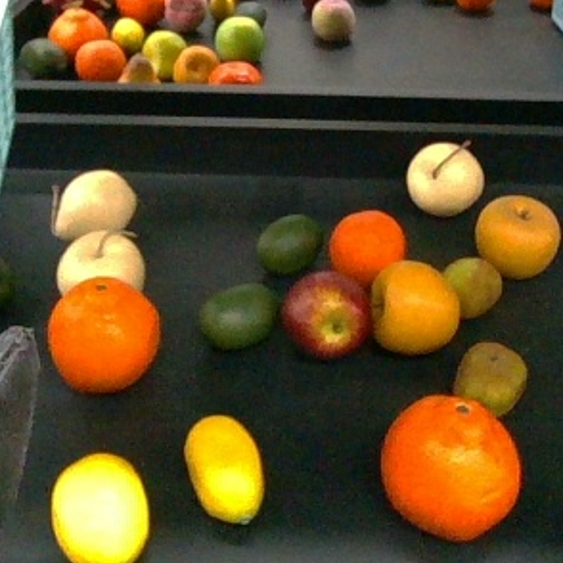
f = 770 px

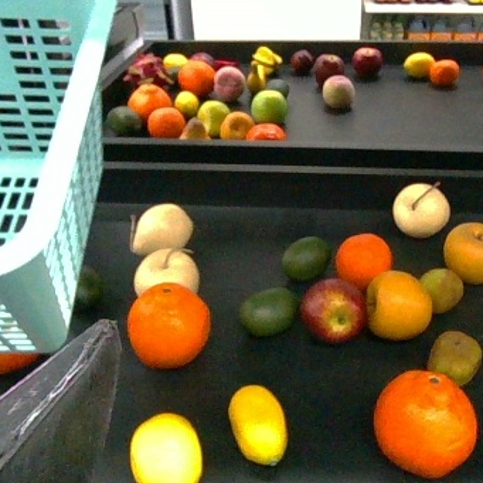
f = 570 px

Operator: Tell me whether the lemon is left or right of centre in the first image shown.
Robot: Left.
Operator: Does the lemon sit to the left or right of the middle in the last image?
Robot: Left.
